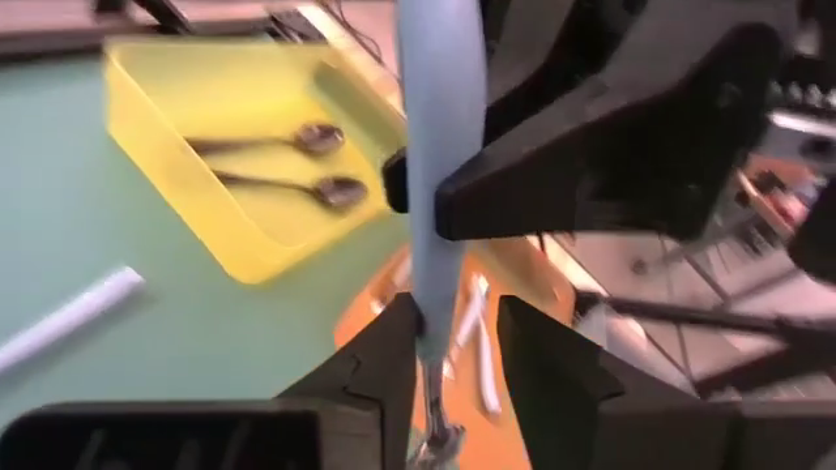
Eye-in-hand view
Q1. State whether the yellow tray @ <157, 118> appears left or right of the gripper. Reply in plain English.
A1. To reach the yellow tray @ <157, 118>, the hand has to go left.

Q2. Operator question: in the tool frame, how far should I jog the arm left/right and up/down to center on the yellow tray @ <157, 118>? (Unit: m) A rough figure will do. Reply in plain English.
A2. To line the gripper up with the yellow tray @ <157, 118> in its own frame, it should move 0.18 meters to the left and 0.04 meters up.

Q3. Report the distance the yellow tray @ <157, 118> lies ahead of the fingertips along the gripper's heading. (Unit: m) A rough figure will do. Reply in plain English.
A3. The axial distance from the jaws to the yellow tray @ <157, 118> is 0.19 meters.

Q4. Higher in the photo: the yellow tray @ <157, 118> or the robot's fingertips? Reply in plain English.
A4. In the photo, the yellow tray @ <157, 118> appears higher than the robot's fingertips.

